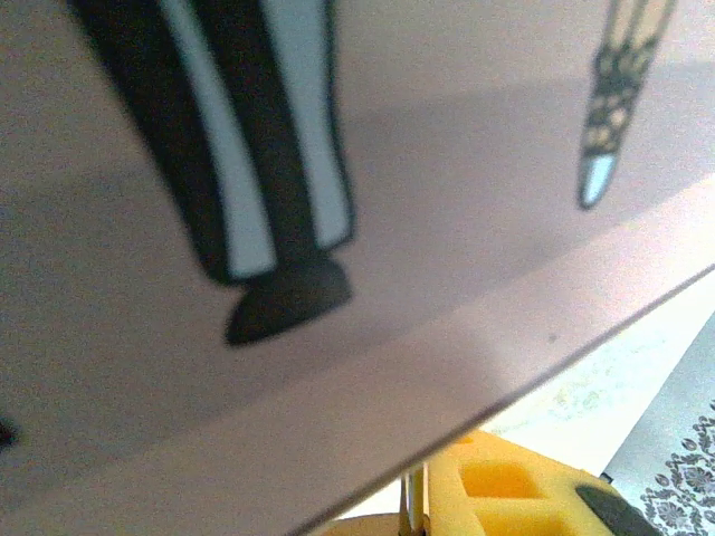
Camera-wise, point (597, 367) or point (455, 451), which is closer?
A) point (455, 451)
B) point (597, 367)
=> A
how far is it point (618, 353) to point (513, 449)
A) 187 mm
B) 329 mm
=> B
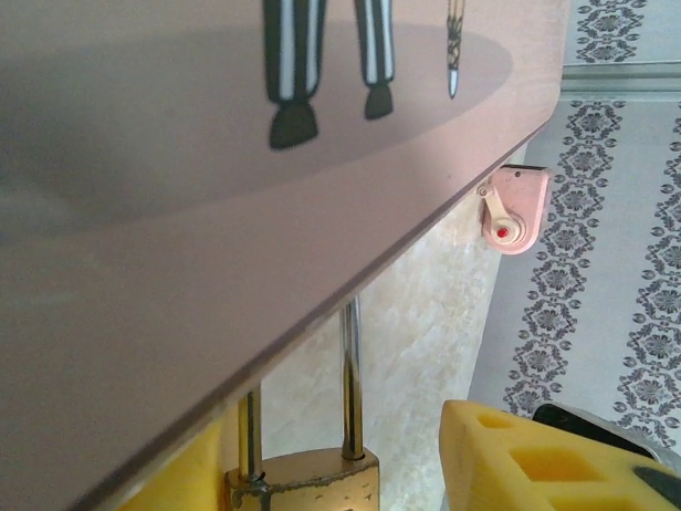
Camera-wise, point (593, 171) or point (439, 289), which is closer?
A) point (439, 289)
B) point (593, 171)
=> A
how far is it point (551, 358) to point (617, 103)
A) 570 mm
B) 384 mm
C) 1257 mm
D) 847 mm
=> B
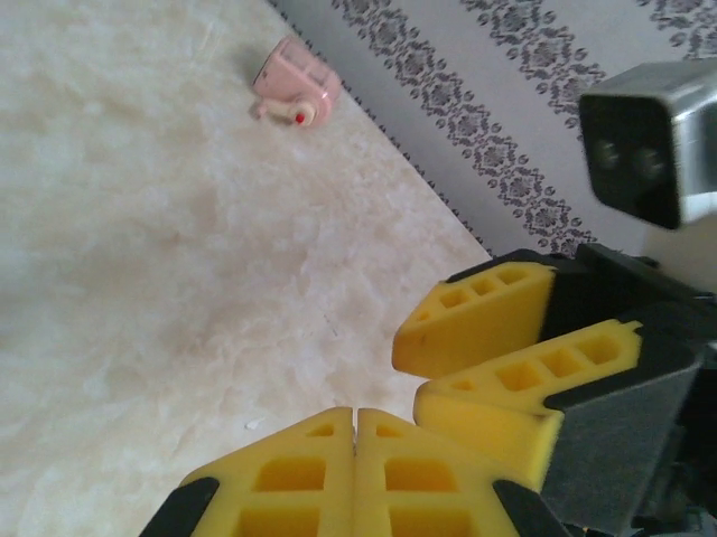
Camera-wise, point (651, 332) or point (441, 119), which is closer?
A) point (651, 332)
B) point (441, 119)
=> A
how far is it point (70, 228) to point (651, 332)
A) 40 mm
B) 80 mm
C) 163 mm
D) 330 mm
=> D
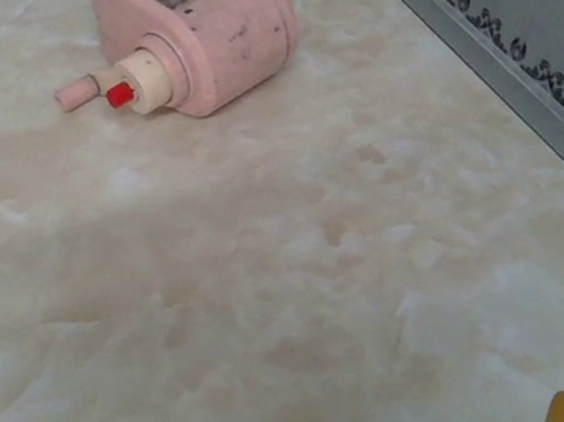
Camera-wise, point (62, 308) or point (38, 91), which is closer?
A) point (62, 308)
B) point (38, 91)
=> A
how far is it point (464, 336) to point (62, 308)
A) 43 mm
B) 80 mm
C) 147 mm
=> C
